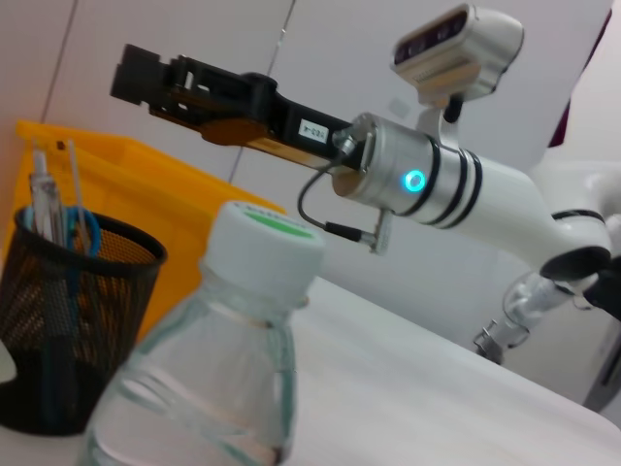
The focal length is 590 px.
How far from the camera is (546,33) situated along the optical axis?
0.749m

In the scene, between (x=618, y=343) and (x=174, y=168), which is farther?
(x=618, y=343)

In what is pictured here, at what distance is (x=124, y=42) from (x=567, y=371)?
1836 mm

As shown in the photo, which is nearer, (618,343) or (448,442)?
(448,442)

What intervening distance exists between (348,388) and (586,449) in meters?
0.266

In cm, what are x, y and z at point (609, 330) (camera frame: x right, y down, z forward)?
(94.2, 29.4, 184.1)

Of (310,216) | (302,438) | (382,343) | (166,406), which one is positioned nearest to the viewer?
(166,406)

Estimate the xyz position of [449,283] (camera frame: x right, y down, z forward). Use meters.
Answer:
(0.201, 0.067, 0.819)

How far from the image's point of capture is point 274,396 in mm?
166

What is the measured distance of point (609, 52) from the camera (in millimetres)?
2149

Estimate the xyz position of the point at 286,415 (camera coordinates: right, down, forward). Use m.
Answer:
(-0.005, 0.052, 0.171)

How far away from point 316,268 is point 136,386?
57 millimetres

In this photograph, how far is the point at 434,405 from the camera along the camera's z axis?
1.824 ft

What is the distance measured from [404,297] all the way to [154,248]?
1.764ft

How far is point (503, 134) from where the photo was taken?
77.8 cm

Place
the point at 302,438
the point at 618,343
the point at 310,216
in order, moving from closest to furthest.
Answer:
1. the point at 302,438
2. the point at 310,216
3. the point at 618,343

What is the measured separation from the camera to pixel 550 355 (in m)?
1.958

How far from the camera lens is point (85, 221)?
36.6 centimetres

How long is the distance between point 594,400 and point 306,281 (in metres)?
1.909

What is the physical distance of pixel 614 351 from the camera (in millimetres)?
1765

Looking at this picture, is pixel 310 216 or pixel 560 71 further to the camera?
pixel 310 216

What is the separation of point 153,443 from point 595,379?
1.951m

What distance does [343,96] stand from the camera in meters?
0.825
